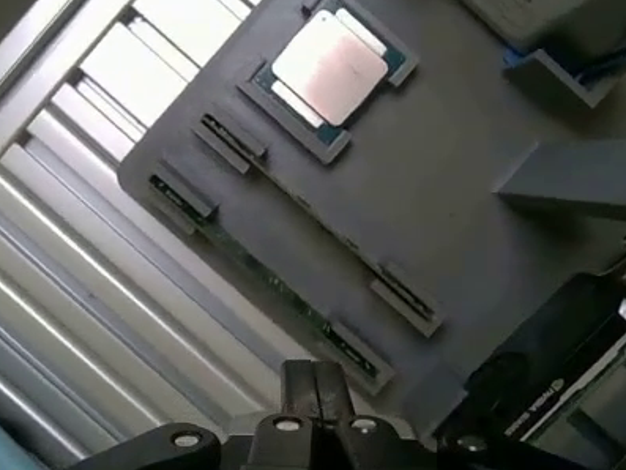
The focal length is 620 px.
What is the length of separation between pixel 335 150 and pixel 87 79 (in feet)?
0.42

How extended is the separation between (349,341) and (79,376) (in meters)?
0.14

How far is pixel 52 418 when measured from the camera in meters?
0.31

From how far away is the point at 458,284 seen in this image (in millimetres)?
305

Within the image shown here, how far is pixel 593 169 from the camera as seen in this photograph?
8.96 inches

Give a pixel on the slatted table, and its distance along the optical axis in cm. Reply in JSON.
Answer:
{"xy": [87, 232], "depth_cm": 30.1}

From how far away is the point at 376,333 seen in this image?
30.5cm

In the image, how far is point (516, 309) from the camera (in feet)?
1.01

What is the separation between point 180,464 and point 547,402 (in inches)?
6.91

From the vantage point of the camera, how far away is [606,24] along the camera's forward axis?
0.23m

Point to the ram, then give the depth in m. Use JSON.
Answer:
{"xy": [273, 275], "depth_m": 0.300}

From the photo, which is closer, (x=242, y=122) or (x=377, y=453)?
(x=377, y=453)

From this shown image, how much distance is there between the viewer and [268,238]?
299mm

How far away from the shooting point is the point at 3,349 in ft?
1.00

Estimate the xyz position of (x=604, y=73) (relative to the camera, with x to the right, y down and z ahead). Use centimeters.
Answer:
(12.0, -6.7, 26.3)

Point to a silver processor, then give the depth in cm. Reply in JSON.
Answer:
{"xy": [331, 67], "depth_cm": 27.9}

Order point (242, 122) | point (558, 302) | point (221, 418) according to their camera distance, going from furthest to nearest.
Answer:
point (221, 418) → point (242, 122) → point (558, 302)

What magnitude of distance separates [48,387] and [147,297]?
69mm

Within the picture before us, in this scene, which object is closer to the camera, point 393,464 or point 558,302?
point 393,464

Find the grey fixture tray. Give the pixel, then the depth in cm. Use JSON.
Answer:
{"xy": [465, 186], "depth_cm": 30.2}

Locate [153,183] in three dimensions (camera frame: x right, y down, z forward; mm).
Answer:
(-71, -23, 272)
